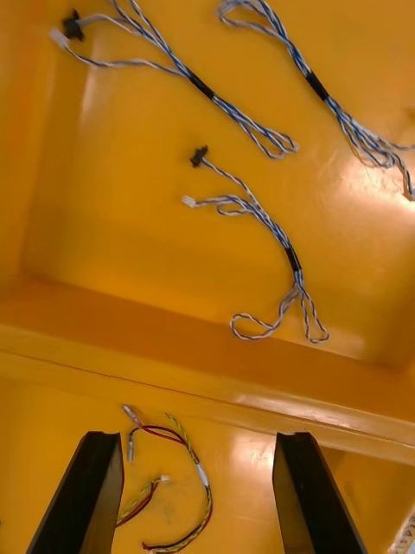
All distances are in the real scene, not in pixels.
What's the straight distance from the point at x=217, y=479 over to the point at x=282, y=136? Tell me briefly. Somewhere around 27.5 cm.
What depth does the camera see the point at x=217, y=479 at? Tell me briefly. It's 29.0 cm away.
Tell me the distance from the viewpoint to the point at x=194, y=384. Tell me briefly. Close to 19.1 cm.
Looking at this photo, what's the depth of the point at x=275, y=395? Tell me briefly. That's 19.6 cm.
Say how much deeper the point at x=282, y=136 sits than the point at x=66, y=360. Tell me briefly. The point at x=282, y=136 is 3.3 cm farther back.
Do you think the point at x=216, y=523 or the point at x=246, y=74 is closer to the camera? Tell me briefly. That's the point at x=246, y=74.
What's the spatial distance between the point at x=194, y=384 and the point at x=246, y=74? Tell me briefly. Around 18.6 cm, point to point.
How distant is the point at x=275, y=395 from the point at x=66, y=360? Tell me briefly. Somewhere around 11.8 cm.
